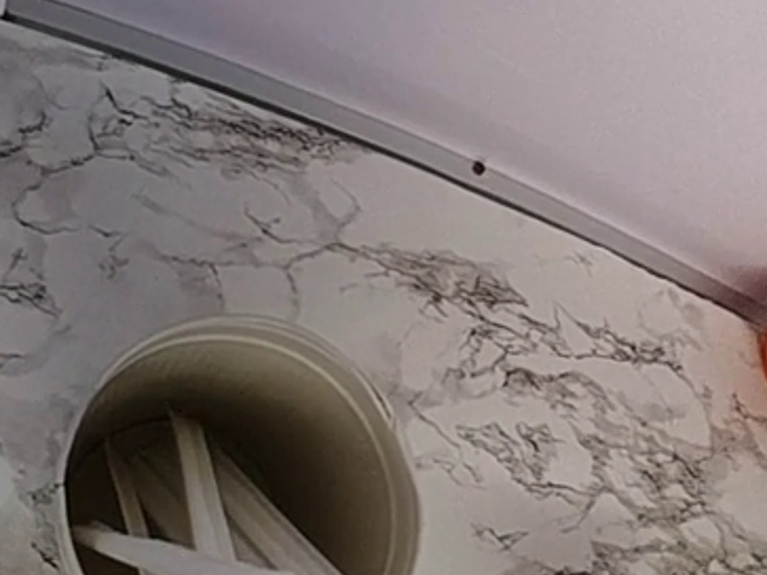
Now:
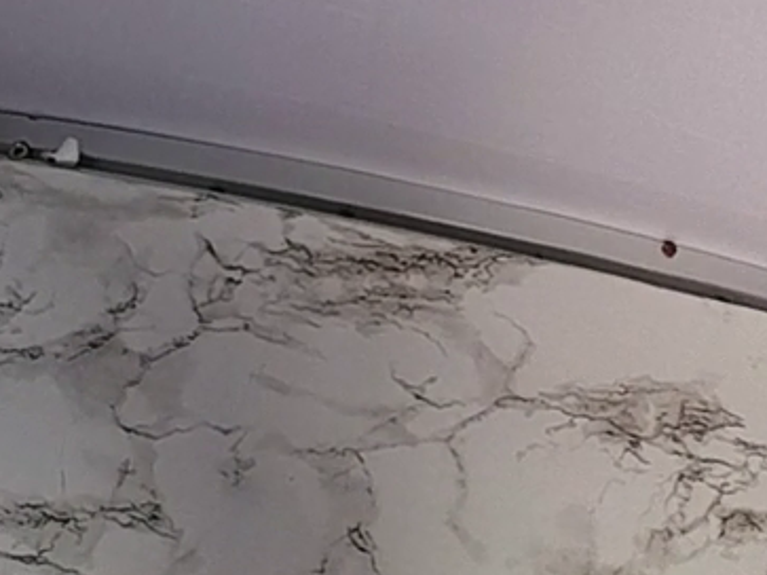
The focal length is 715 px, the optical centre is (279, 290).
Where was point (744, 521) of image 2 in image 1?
[525, 378]
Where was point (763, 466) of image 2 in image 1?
[543, 340]
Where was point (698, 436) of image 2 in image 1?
[489, 305]
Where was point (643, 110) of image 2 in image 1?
[472, 41]
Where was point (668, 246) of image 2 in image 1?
[478, 166]
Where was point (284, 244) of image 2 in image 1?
[169, 101]
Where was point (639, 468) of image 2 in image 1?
[439, 318]
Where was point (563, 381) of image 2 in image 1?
[381, 241]
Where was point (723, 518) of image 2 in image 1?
[507, 372]
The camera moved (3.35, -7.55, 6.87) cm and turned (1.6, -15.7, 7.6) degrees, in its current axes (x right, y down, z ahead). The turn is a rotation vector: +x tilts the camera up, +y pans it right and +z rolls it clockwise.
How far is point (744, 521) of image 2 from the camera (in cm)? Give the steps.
Same point in image 1: (525, 378)
Lens distortion: too large to triangulate
Depth by eye ≈ 28.4 cm
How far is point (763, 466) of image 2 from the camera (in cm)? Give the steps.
Same point in image 1: (543, 340)
Lens distortion: too large to triangulate
Depth by eye ≈ 29.5 cm
